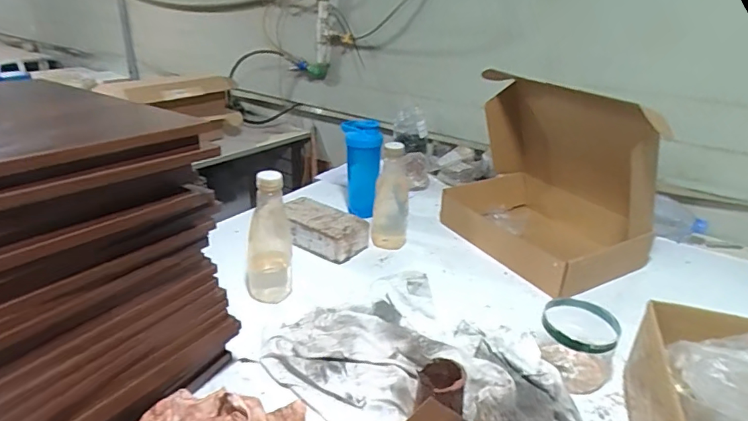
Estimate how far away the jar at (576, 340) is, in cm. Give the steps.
Edges: (580, 299), (580, 394)
Actual span ≈ 13.7 cm
Apparent span = 394 − 299 = 95 px
Focal length ≈ 480 px
Depth = focal length × actual span / apparent span = 480 × 13.7 / 95 = 69.2 cm
